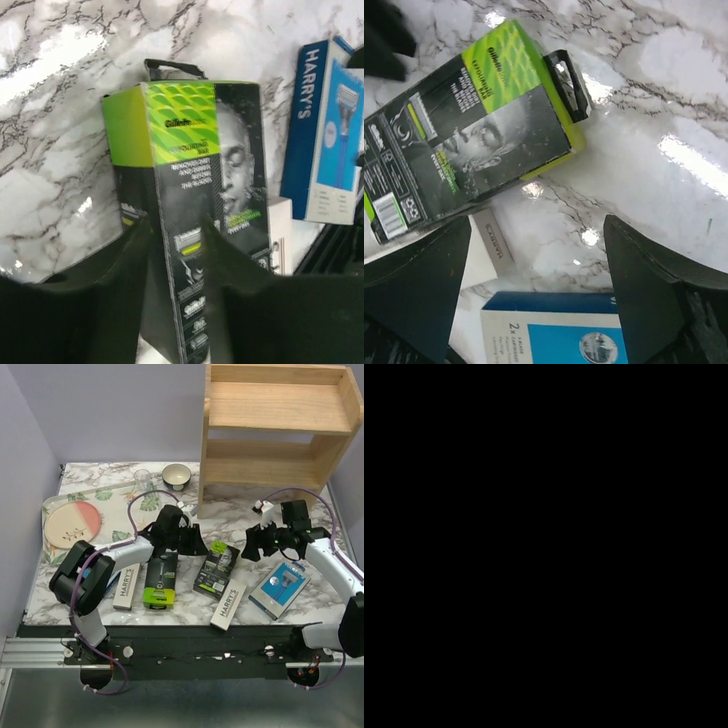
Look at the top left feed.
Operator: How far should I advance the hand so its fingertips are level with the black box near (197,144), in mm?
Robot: Roughly 50 mm ahead of the tips.
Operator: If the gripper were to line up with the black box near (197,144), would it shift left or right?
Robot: My answer: right.
